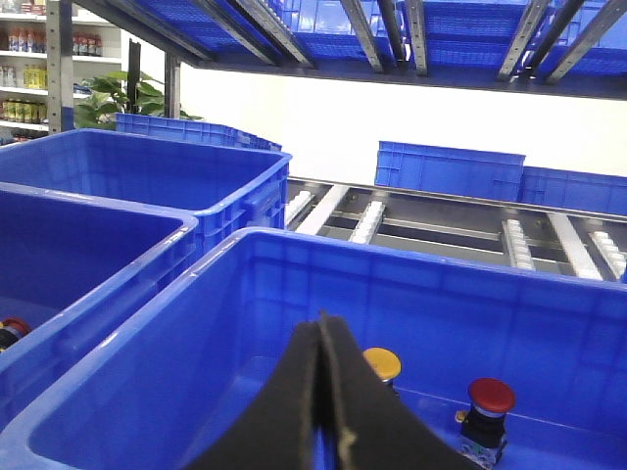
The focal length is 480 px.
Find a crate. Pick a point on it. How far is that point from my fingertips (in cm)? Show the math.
Where the fingertips would meet: pixel (320, 355), depth ≈ 11.7 cm
Crate: pixel (462, 171), depth ≈ 125.4 cm
Ahead = object depth - fingertip depth = 125.4 - 11.7 = 113.7 cm
Right of the fingertips ≈ 37.9 cm
Down from the fingertips ≈ -17.1 cm
Straight-line distance = √(ahead² + right² + down²) = √(113.7² + 37.9² + (-17.1)²) = 121.1 cm
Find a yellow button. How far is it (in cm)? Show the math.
Location: (382, 359)
Edges: (373, 348), (395, 376)
Size in the image = √((395 - 373)² + (376 - 348)²) = 36 px
True size ≈ 3.3 cm
Depth = focal length · true size / size in the image = 480 · 3.3 / 36 = 44.0 cm
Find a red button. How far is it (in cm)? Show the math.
Location: (493, 396)
Edges: (469, 395), (514, 395)
Size in the image = 514 - 469 = 45 px
True size ≈ 3.7 cm
Depth = focal length · true size / size in the image = 480 · 3.7 / 45 = 39.5 cm
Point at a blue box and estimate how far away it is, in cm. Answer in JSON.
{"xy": [142, 403], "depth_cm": 34.1}
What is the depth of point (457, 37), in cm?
143.3
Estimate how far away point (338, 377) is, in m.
0.09
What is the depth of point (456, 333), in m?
0.46
